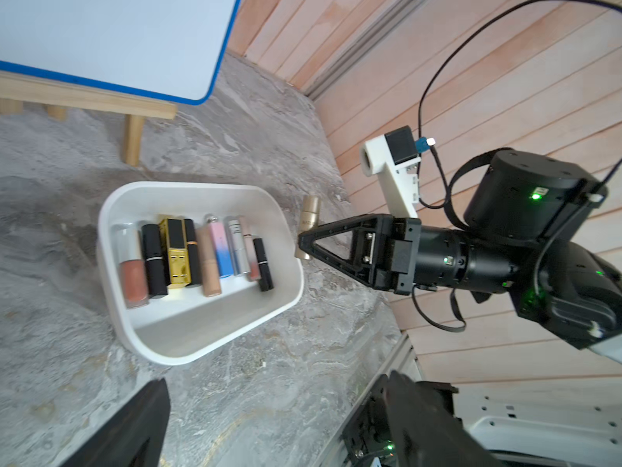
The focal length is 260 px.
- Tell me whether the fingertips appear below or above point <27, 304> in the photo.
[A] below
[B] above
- [A] below
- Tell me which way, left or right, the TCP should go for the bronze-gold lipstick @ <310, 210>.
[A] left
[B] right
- [B] right
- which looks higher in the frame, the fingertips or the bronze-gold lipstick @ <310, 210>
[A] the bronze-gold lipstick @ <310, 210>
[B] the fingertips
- [A] the bronze-gold lipstick @ <310, 210>
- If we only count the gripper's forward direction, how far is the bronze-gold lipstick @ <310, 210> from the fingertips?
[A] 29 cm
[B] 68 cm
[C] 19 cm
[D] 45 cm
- [C] 19 cm
